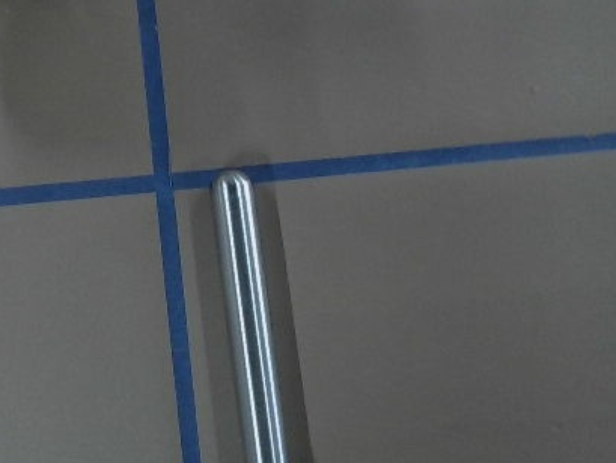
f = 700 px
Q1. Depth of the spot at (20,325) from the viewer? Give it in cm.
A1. 37.6 centimeters

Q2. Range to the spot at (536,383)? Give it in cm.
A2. 40.6 centimeters

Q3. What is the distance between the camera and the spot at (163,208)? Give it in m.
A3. 0.379 meters

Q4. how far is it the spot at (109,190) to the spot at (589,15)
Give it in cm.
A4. 28.0 centimeters

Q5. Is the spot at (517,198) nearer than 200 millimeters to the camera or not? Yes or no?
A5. no

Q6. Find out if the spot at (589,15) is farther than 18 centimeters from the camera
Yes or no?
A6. yes

